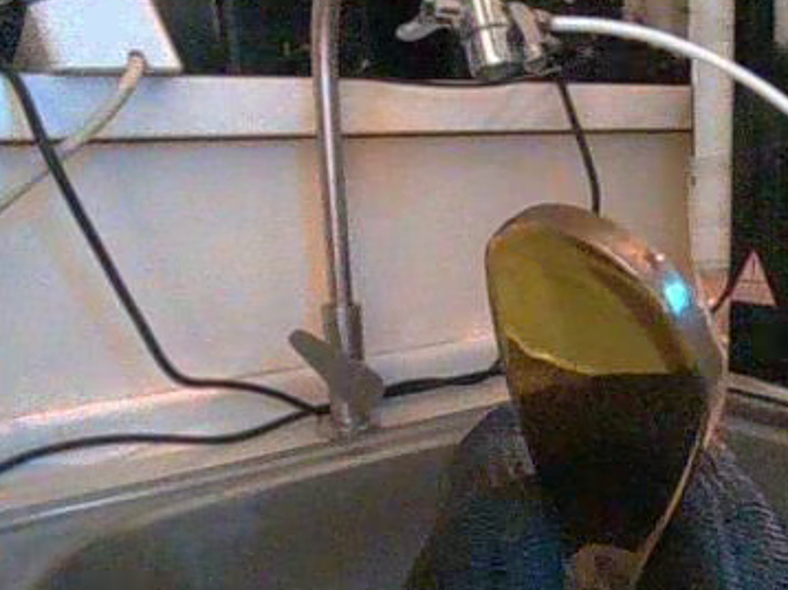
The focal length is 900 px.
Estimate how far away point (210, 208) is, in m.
0.579
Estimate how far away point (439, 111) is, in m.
0.633
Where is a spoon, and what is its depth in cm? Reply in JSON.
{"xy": [604, 370], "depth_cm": 7.4}
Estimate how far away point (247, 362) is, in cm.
62.0
